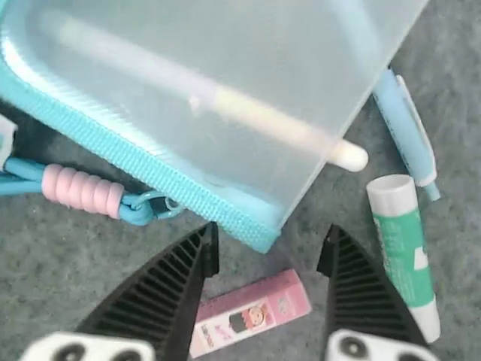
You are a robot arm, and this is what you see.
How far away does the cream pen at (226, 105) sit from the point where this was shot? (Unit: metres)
Around 0.145 meters
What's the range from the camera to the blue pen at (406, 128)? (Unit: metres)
Around 0.156 meters
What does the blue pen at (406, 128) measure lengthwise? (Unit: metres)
Around 0.068 meters
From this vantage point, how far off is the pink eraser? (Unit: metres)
Around 0.152 meters
